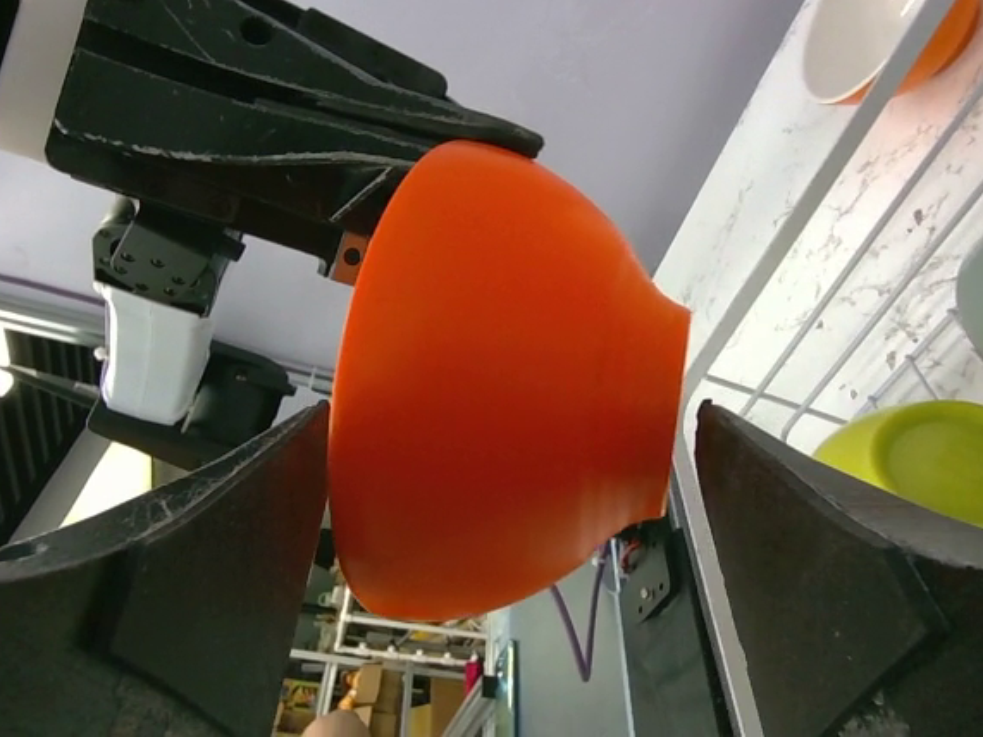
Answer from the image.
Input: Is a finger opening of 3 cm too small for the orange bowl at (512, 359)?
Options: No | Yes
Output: Yes
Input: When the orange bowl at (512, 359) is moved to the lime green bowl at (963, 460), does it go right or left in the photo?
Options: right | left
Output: right
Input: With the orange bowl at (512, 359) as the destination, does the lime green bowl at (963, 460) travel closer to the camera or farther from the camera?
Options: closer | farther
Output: closer
